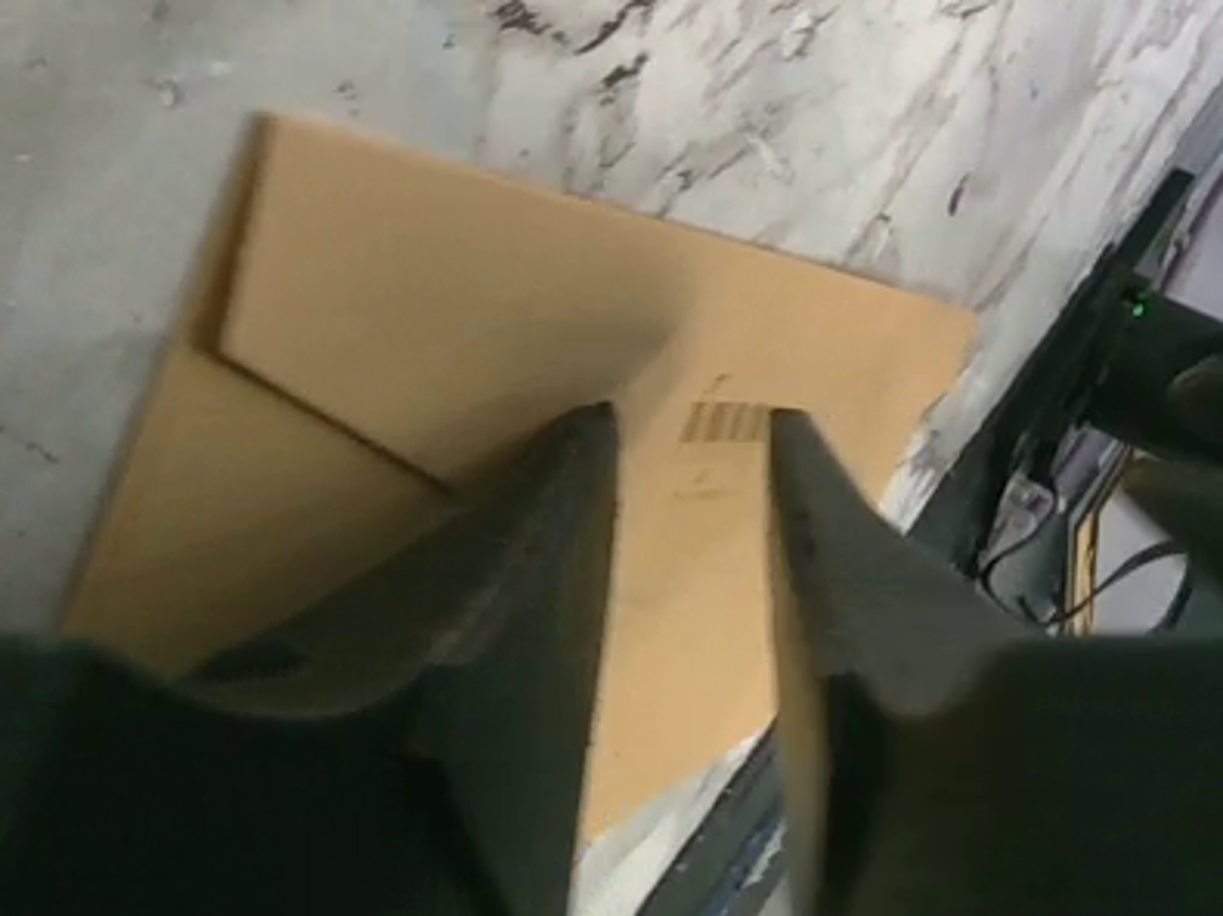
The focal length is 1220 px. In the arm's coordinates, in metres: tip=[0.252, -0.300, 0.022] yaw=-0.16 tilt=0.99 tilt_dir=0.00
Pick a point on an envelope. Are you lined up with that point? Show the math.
Envelope: at (400, 311)
Going straight down, the gripper lands at: (615, 399)
Error right in the picture ~ -0.029 m
Error up in the picture ~ 0.039 m
Picture right, in the arm's axes = (cos(yaw), sin(yaw)) = (cos(-0.16), sin(-0.16)) = (0.987, -0.159)
Picture up, in the arm's axes = (-sin(yaw), cos(yaw)) = (0.159, 0.987)
Move = error right * picture right + error up * picture up = -0.029 * (0.987, -0.159) + 0.039 * (0.159, 0.987) = (-0.022, 0.043) m
Target = tip + move = (0.252, -0.300) + (-0.022, 0.043) = (0.230, -0.257) m
Distance to move = sqrt((-0.022)**2 + 0.043**2) = 0.048 m
Lined up (within 0.02 m)? 0.048 >= 0.02, so no
